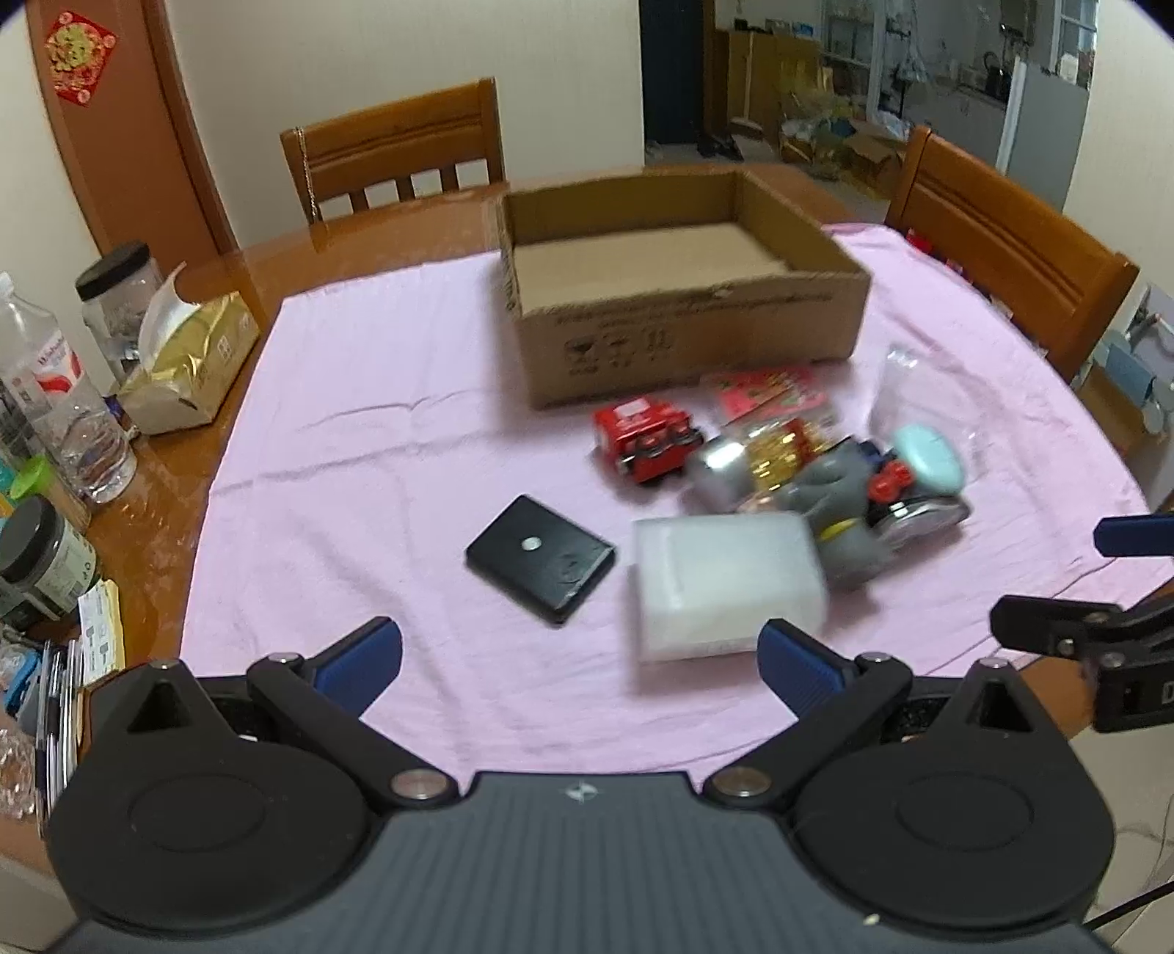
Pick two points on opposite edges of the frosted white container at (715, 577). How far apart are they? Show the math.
Real span ≈ 6.3 cm
Edge pixels: (725, 515), (736, 652)
Span in pixels = √((736 - 725)² + (652 - 515)²) = 137 px
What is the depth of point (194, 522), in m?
0.32
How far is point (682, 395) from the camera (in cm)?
36.2
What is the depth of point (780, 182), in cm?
64.9
